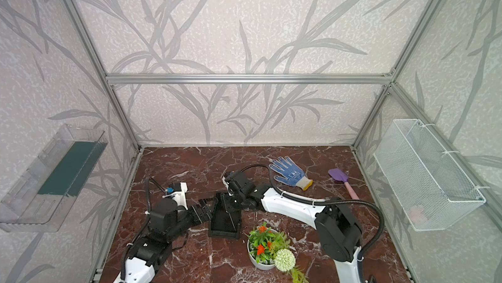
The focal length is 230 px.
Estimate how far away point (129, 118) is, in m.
1.128
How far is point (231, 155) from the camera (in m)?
1.207
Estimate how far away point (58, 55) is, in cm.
73.6
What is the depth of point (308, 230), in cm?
93.9
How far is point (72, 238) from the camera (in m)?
0.796
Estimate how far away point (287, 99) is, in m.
1.071
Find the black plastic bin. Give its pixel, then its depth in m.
(225, 223), 0.967 m
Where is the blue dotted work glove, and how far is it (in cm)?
(293, 175), 110.8 cm
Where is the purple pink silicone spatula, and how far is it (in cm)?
(336, 173), 111.2 cm
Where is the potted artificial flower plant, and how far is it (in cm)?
(267, 250), 72.4 cm
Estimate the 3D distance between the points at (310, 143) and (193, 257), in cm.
85.4
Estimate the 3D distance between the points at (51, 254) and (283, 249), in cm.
72.5
